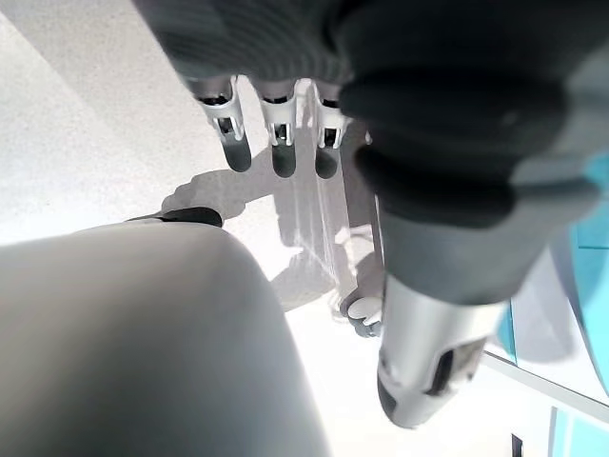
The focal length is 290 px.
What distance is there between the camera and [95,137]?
552 millimetres

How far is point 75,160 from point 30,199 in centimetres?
10.0

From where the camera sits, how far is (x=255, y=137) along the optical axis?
2.121ft

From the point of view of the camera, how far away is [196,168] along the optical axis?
616 mm

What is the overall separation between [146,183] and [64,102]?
183mm

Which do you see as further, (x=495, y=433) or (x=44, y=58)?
(x=495, y=433)

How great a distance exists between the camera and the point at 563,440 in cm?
41.5

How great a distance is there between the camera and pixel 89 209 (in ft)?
1.827

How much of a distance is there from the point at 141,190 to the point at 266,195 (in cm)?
25.3

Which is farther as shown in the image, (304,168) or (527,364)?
(304,168)

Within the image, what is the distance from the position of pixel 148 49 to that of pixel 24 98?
0.232 m

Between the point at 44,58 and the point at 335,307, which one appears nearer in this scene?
the point at 44,58

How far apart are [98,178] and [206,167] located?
19.7 cm

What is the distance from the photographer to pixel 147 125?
58.1cm

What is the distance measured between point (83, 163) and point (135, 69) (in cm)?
20.4

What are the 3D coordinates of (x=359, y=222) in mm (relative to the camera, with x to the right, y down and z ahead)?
(155, -72, 744)

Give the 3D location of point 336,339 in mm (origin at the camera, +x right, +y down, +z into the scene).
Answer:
(97, 231, 753)

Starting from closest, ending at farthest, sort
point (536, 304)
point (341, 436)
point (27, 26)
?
point (536, 304), point (27, 26), point (341, 436)

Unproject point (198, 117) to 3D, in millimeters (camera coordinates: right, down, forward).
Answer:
(-209, -275, 612)

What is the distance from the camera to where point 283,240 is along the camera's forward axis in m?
0.687

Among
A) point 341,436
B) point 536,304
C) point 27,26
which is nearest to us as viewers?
point 536,304

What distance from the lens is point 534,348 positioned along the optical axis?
37.7 centimetres

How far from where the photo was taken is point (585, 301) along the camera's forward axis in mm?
316
